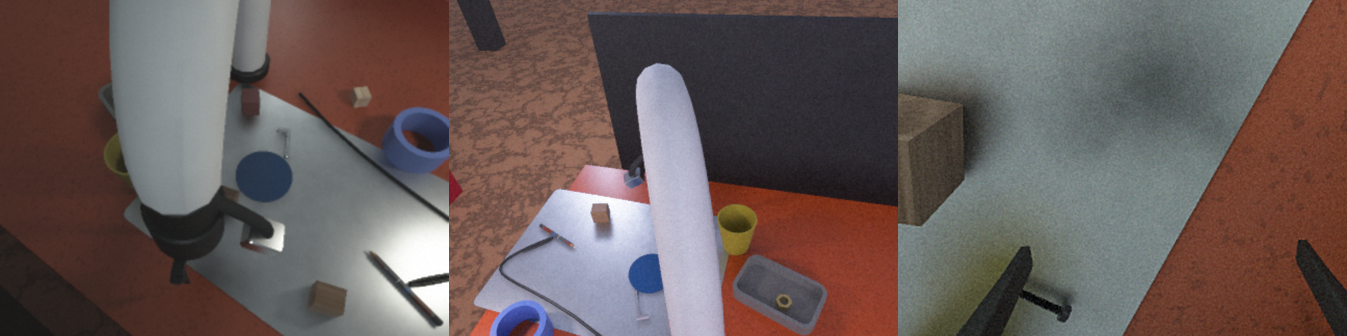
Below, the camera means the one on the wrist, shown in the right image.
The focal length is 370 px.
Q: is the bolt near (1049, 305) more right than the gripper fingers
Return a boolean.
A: False
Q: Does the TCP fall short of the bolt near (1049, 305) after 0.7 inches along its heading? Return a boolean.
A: True
